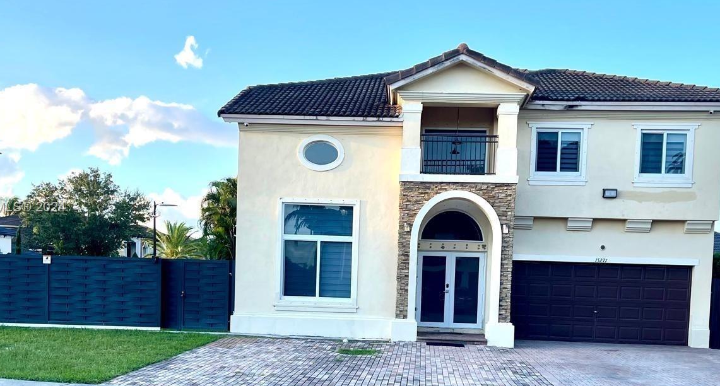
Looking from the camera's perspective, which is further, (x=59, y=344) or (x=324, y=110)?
(x=324, y=110)

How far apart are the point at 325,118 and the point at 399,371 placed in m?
6.75

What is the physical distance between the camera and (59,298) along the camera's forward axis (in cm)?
1389

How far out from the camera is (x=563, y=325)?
13.7 m

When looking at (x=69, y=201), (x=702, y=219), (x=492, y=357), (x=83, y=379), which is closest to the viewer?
(x=83, y=379)

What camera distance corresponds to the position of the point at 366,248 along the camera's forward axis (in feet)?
43.8

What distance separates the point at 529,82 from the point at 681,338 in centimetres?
816

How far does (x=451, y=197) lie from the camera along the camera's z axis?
12.8m

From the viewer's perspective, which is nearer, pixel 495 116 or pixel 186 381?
pixel 186 381

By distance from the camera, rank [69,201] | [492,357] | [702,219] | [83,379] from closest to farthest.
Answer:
[83,379] → [492,357] → [702,219] → [69,201]

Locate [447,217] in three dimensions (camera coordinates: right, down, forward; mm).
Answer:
(2482, 687, 14218)

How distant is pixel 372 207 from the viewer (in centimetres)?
1340

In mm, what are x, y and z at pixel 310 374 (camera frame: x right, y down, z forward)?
(-876, 3220, 8877)

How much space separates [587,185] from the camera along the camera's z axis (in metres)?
13.4

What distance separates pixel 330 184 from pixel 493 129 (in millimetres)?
4696

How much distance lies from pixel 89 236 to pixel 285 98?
17.7 meters

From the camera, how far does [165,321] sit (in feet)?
45.6

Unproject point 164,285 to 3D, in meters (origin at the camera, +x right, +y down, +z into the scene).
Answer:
(-5.37, 2.55, 13.95)

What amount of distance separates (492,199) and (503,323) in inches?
123

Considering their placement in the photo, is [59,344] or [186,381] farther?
[59,344]

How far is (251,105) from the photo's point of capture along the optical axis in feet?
45.5

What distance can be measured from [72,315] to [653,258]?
1583 cm

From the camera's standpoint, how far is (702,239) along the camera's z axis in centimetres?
1336
